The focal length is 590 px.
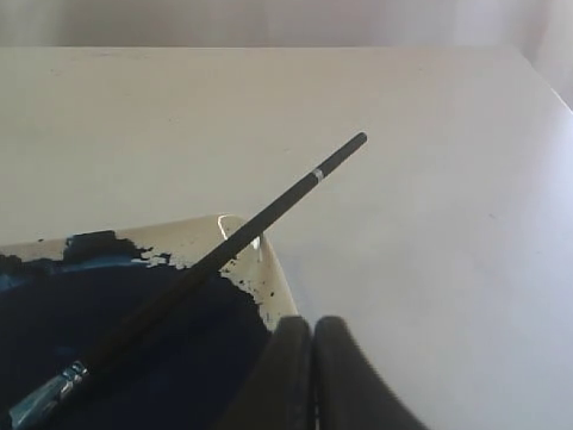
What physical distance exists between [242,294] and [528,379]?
0.16 meters

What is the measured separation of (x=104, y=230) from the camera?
415 mm

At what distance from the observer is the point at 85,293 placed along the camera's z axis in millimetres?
357

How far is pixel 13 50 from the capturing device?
2.311ft

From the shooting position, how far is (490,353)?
1.059 ft

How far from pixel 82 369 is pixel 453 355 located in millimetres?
195

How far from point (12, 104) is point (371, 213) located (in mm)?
380

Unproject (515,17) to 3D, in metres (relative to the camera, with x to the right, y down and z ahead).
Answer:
(0.291, -0.252, 0.743)

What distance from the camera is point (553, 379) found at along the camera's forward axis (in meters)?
0.31

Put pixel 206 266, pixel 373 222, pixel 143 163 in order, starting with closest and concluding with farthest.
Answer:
pixel 206 266 → pixel 373 222 → pixel 143 163

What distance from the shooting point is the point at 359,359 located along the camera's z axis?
9.8 cm

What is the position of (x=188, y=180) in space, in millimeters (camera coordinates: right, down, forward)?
(-77, -28, 468)

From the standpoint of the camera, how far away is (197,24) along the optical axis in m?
0.77

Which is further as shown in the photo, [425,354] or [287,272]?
[287,272]

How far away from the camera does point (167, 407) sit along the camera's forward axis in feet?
0.96

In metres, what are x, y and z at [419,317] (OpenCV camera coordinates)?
(0.078, 0.060, 0.345)

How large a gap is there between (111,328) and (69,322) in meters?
0.03

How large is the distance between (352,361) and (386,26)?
0.72 m

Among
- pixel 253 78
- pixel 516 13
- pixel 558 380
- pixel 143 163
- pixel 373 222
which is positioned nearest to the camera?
pixel 558 380

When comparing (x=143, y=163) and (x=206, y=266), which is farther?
(x=143, y=163)

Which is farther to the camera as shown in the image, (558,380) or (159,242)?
(159,242)

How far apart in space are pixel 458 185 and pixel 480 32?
0.38m

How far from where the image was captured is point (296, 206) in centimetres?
43.8
